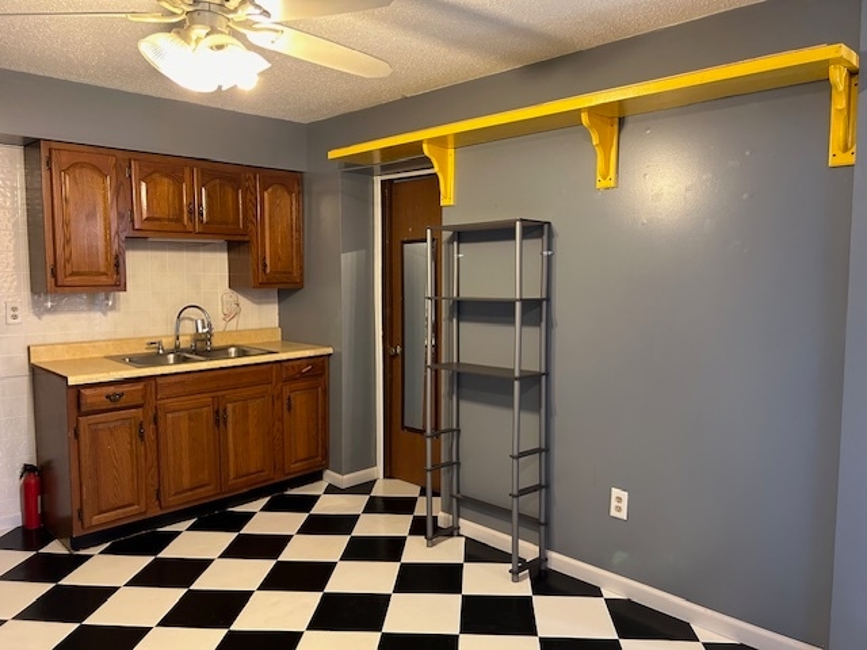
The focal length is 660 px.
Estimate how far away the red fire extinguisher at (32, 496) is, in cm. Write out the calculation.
Opposite edges: (29, 463), (33, 530)
True span ≈ 34.0 cm
Span in the image = √((33 - 29)² + (530 - 463)²) = 67 px
Depth = focal length × true span / span in the image = 660 × 34.0 / 67 = 334.9 cm
